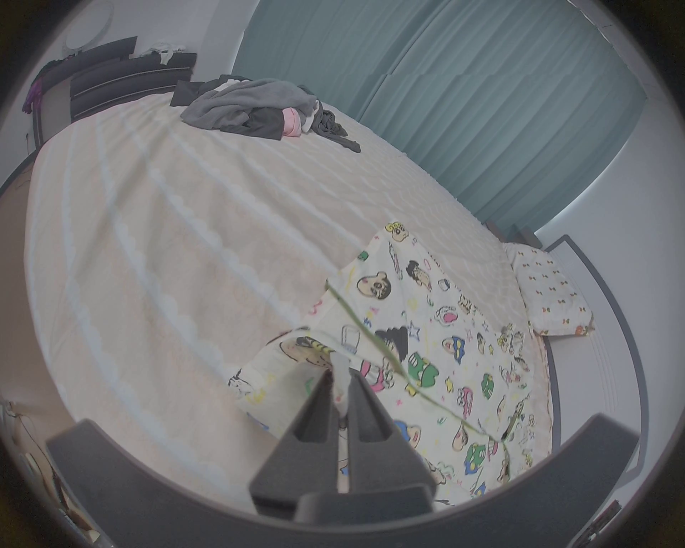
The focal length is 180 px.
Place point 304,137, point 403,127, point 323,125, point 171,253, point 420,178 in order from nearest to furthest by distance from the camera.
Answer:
point 171,253, point 304,137, point 323,125, point 420,178, point 403,127

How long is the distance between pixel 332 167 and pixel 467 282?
0.426 m

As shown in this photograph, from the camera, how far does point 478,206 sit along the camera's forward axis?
1.203 meters

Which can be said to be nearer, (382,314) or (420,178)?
(382,314)

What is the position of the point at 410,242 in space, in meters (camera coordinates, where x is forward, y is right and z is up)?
(0.327, 0.128, 0.059)

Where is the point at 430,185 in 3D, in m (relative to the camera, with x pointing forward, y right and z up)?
(0.788, 0.432, 0.429)

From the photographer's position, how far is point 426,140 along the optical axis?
1.081m

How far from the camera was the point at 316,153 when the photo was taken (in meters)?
0.406

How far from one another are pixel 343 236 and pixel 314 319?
13.9 centimetres

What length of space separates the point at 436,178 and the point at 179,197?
5.073ft

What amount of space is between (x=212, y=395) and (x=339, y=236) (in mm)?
237

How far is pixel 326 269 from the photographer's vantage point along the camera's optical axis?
217 mm

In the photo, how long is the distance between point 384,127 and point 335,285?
1480 millimetres

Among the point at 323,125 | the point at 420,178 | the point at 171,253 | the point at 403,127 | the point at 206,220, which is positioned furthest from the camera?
the point at 403,127

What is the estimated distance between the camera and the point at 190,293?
136mm

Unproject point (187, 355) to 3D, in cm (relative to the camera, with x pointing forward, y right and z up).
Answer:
(11.1, -12.1, -6.4)

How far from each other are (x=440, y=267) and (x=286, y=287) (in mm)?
299

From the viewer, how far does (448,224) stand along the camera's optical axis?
1.870 feet

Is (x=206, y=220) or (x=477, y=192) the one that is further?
(x=477, y=192)

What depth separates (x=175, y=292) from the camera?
0.423 feet

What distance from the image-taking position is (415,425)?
149mm

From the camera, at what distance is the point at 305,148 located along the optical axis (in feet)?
1.293

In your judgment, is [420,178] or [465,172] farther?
[465,172]
